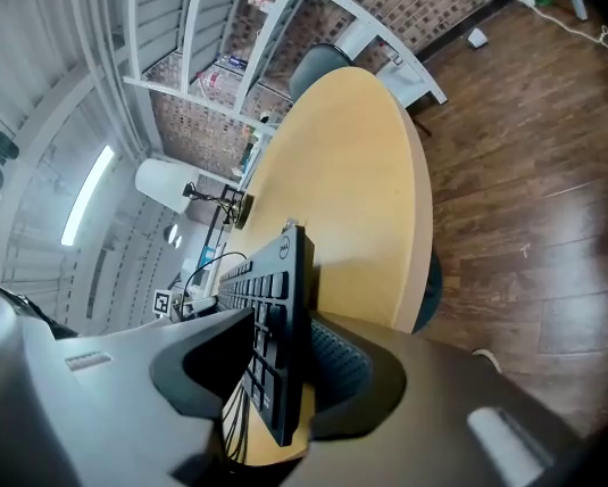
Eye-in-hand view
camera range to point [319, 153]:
20 cm
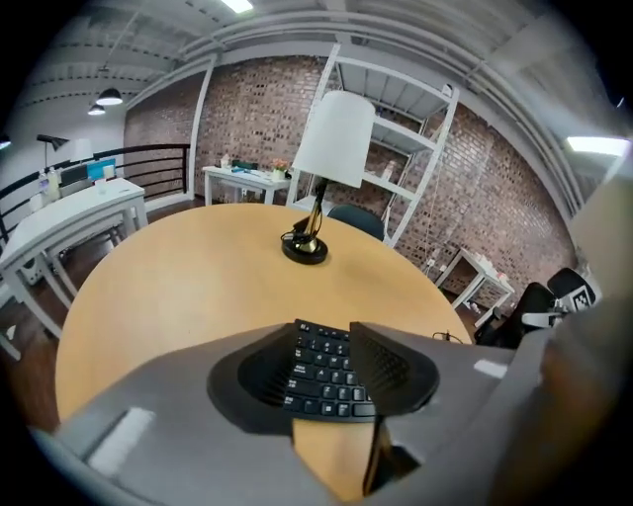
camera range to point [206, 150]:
176 cm
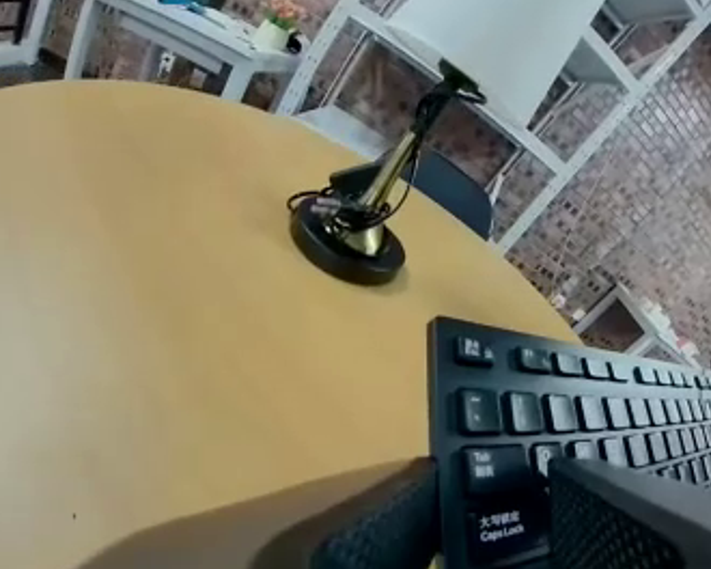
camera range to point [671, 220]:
140 cm
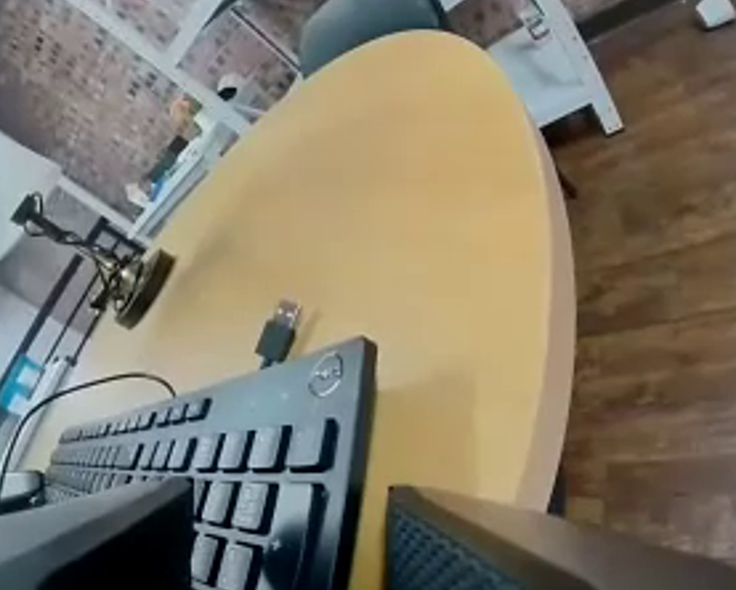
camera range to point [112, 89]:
187 cm
